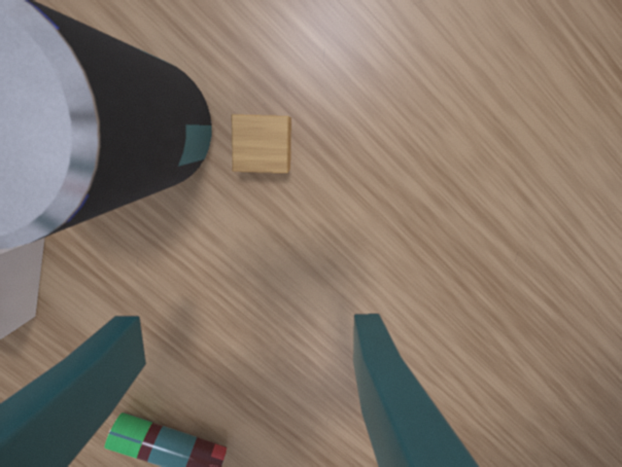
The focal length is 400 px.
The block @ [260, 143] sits 18.9 cm from the camera.
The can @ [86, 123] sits 9.7 cm from the camera.
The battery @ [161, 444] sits 24.2 cm from the camera.
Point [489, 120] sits 21.0 cm from the camera.
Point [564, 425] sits 25.7 cm from the camera.
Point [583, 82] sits 20.5 cm from the camera.
